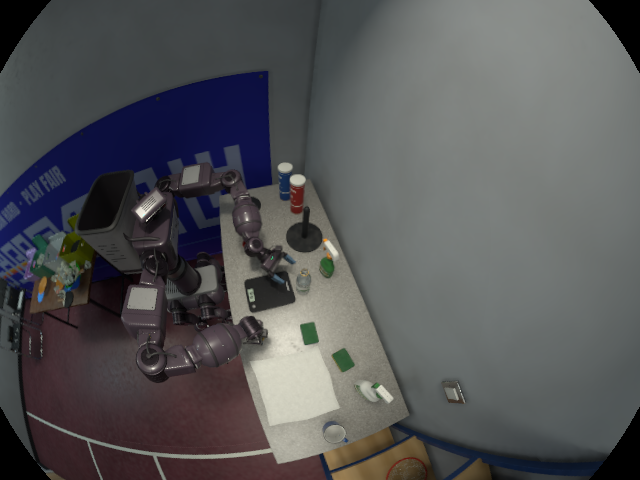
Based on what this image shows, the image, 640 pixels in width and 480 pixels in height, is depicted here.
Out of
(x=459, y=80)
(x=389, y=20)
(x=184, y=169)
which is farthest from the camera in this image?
(x=184, y=169)

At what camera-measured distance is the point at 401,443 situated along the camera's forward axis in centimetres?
59.9

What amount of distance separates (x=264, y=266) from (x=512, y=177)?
2.761ft

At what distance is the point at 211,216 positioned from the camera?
1602mm

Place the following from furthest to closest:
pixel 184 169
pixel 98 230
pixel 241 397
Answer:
pixel 241 397 → pixel 184 169 → pixel 98 230

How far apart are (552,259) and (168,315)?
239.8 centimetres

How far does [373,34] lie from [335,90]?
0.362 m

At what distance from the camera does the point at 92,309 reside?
1.413 meters

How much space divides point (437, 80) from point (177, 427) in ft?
8.374

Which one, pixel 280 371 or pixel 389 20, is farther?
pixel 280 371

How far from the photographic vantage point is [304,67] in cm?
91.5

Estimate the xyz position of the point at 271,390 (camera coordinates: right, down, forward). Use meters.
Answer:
(-0.201, 0.623, 0.735)

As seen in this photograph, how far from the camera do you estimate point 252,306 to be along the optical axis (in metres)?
0.915

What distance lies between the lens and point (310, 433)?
2.116 feet

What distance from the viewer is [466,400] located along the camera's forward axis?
407mm

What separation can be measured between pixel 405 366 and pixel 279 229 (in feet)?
3.041

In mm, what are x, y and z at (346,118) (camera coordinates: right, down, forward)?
(107, -493, 783)

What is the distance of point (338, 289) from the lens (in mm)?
1029

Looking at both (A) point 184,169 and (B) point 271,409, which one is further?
(A) point 184,169

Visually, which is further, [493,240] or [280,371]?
[280,371]

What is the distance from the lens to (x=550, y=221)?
20.6 centimetres

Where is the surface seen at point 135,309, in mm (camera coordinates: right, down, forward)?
(-571, 215, 477)

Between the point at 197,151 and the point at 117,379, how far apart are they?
2261mm
